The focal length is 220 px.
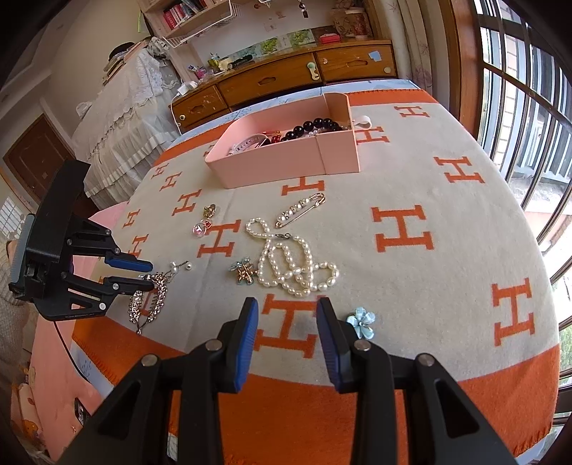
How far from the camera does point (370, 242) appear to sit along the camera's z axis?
162mm

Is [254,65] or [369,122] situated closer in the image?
[369,122]

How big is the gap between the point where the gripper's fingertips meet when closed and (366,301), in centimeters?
5.4

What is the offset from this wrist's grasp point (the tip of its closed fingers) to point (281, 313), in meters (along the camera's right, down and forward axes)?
(-0.005, 0.012, 0.025)

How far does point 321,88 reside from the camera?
406 mm

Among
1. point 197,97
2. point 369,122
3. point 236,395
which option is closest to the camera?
point 236,395

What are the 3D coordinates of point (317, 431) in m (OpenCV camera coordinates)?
(0.019, 0.115, 0.100)

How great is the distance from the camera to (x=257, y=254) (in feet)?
0.633

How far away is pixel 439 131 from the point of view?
0.207 m

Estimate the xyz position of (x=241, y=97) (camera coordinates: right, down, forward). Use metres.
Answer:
(-0.224, -0.741, 0.890)

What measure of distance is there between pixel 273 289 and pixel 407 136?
239 millimetres

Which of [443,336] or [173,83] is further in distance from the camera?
[173,83]

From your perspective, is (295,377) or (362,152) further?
(362,152)

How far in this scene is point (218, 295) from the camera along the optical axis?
182 mm

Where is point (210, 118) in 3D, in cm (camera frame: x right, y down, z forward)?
(-42.2, -70.4, 100.0)

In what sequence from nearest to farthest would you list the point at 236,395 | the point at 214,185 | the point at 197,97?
the point at 236,395
the point at 214,185
the point at 197,97

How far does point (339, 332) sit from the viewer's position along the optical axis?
0.084 metres

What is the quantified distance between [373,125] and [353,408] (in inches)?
12.37

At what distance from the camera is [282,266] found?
0.578ft

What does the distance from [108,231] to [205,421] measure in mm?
252

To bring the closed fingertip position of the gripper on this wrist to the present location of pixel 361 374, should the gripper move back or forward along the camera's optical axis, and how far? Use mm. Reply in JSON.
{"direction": "back", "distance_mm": 65}

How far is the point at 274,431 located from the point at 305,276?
0.384ft

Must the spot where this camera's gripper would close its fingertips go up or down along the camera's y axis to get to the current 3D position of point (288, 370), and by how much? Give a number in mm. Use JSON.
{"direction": "down", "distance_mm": 46}

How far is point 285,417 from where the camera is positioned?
110mm

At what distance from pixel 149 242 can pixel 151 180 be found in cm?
23.4

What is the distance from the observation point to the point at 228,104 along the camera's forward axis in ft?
3.031

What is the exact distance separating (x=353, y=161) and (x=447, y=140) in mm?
142
